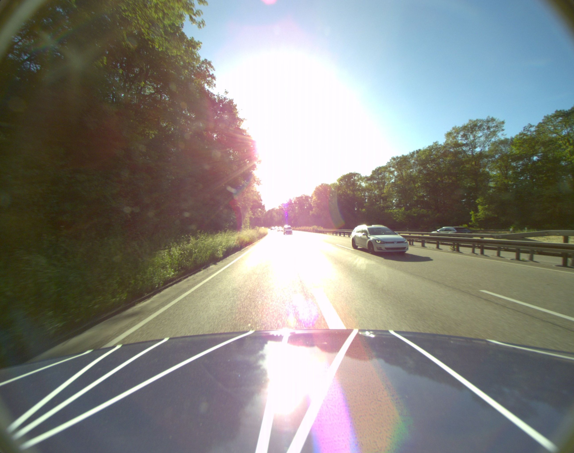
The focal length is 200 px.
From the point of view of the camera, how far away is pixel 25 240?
553 centimetres

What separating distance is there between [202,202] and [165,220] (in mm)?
5257

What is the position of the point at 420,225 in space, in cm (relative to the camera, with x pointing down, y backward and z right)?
(-91, -5298, 3468)

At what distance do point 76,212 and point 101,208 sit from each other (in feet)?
2.44

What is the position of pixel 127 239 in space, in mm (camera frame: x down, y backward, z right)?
(467, -8826, -7047)

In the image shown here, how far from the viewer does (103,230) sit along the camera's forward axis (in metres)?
7.65

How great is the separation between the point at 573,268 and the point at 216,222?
860 inches

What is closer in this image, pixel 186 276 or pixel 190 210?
pixel 186 276

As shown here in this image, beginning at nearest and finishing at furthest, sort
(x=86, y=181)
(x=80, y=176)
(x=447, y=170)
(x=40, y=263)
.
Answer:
(x=40, y=263) < (x=86, y=181) < (x=80, y=176) < (x=447, y=170)

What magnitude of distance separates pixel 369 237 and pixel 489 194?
45.3m

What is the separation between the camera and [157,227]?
1069cm

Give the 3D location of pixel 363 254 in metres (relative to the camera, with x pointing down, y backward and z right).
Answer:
(1.42, -11.23, 4.21)

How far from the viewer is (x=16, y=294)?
2.86m

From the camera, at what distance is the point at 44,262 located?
5257 millimetres

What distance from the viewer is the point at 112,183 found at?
8297 millimetres

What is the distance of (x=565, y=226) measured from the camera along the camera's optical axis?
3128cm

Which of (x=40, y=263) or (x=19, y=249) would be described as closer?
(x=40, y=263)

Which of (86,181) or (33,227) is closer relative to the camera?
(33,227)

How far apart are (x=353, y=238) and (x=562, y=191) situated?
145 ft

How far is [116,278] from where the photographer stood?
447 centimetres

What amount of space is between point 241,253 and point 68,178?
339 inches

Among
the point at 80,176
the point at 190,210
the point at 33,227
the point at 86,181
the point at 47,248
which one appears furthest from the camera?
the point at 190,210

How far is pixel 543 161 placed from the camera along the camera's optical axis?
148ft
